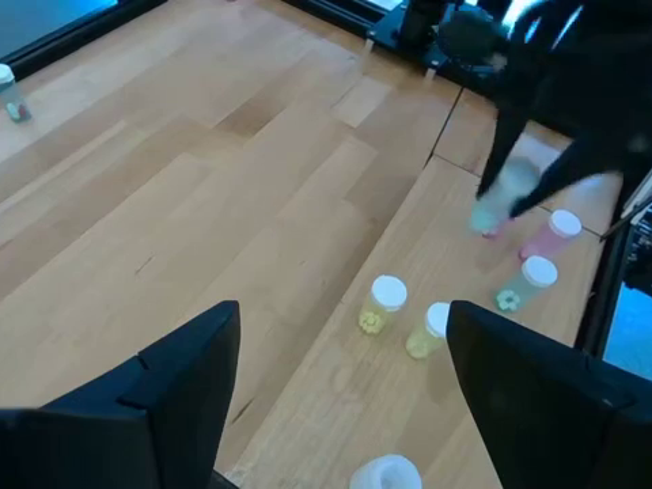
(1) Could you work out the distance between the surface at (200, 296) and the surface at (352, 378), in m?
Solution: 0.167
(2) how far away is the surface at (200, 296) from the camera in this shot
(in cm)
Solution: 42.0
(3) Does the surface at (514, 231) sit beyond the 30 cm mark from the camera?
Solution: Yes
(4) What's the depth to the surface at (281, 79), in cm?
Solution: 62.3
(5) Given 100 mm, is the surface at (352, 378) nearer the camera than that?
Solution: No
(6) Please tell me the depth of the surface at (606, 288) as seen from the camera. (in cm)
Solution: 49.9
